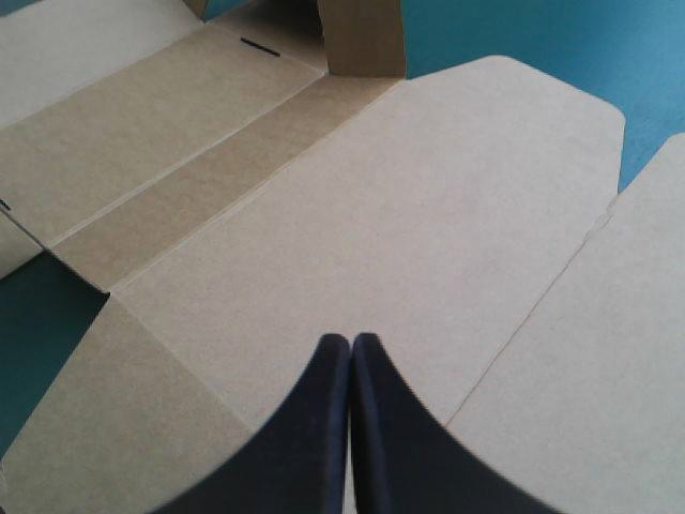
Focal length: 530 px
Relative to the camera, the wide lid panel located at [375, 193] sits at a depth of 37.4 centimetres.
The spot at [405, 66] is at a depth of 46.6 centimetres.
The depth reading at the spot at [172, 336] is 30.1 centimetres.
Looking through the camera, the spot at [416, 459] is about 7.2 centimetres away.
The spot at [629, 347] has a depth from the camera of 28.4 centimetres.
